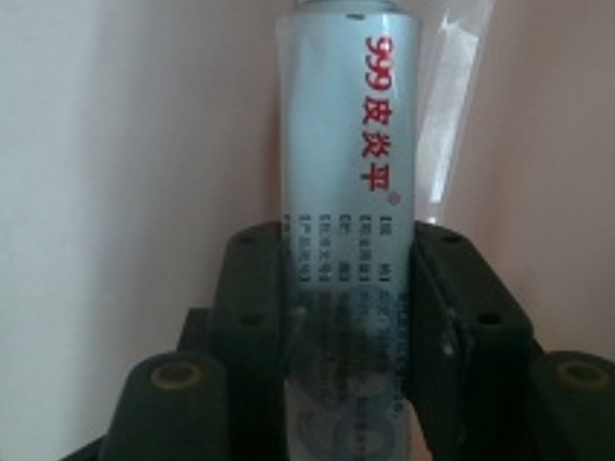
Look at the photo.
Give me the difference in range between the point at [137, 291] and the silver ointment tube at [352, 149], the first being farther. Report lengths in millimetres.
43mm
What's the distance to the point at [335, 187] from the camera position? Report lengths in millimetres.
91mm
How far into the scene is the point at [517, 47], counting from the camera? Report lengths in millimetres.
148mm
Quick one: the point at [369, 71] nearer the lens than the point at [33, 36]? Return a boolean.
true
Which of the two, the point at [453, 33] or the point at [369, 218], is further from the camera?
the point at [453, 33]
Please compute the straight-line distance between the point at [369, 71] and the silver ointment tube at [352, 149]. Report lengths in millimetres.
11mm
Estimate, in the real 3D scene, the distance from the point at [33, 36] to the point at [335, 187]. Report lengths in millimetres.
70mm
